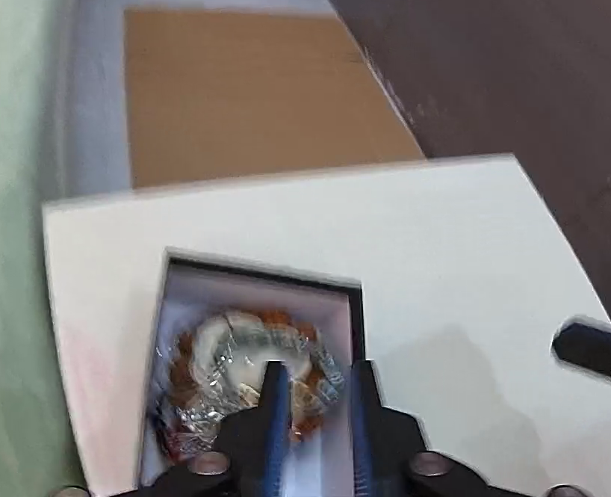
Along the viewing direction, how far away is point column 58, row 138? In centimeters, please.
Answer:
49.2 centimetres or so.
Along the viewing direction, how far away is point column 412, row 63? In centimeters, please.
Answer:
109.1 centimetres or so.
Along the viewing direction, how far away is point column 582, row 309? In centimeters, please.
Answer:
36.3 centimetres or so.
Along the viewing direction, how far away is point column 503, row 326? In centimeters, please.
Answer:
33.0 centimetres or so.
